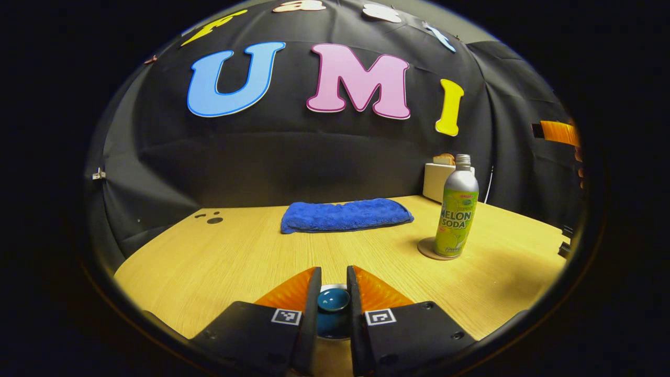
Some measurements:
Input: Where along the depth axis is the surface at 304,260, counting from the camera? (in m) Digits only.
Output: 0.251
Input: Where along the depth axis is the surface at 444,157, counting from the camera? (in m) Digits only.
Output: 0.521
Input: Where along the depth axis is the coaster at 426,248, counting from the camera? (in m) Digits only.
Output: 0.254
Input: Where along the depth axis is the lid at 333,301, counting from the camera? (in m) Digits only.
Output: 0.093
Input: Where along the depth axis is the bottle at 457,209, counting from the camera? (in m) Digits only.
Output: 0.200
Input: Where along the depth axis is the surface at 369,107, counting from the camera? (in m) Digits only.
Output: 0.457
